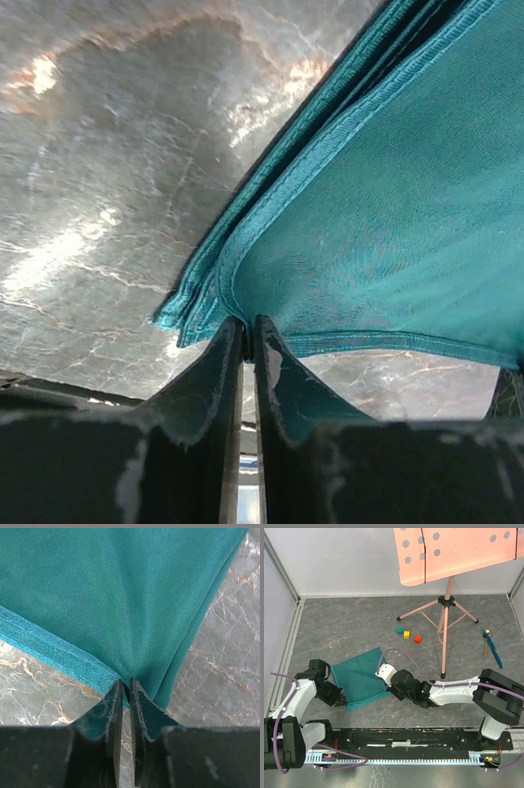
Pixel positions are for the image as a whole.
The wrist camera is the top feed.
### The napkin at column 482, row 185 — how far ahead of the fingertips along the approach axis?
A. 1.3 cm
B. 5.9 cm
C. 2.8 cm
C. 2.8 cm

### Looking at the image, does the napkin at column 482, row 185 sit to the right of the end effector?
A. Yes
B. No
A. Yes

